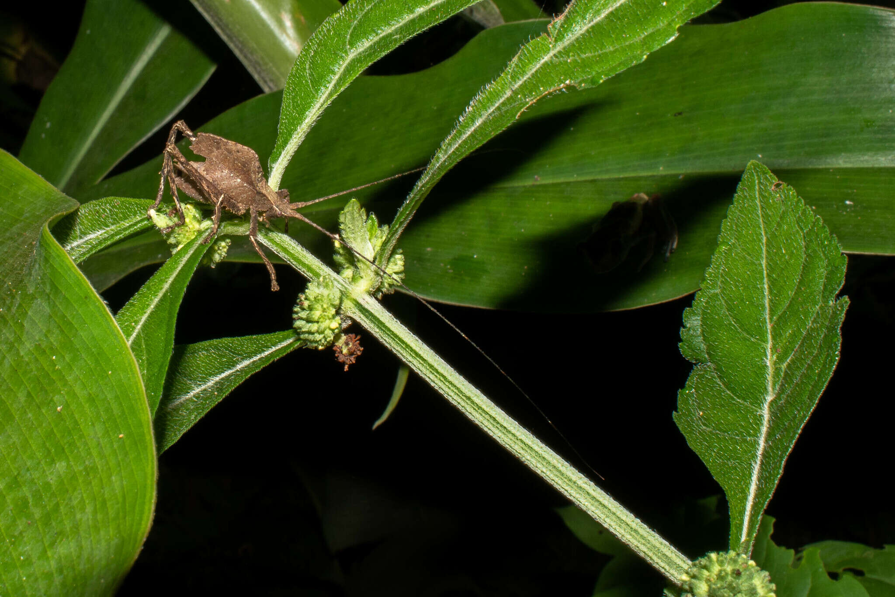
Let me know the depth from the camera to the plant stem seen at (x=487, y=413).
124 millimetres.
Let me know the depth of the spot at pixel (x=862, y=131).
152 millimetres.
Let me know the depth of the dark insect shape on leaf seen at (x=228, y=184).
135 millimetres.
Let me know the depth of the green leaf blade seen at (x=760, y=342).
123 millimetres.
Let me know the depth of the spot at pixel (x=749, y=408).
126 millimetres.
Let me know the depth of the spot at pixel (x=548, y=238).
178 millimetres.
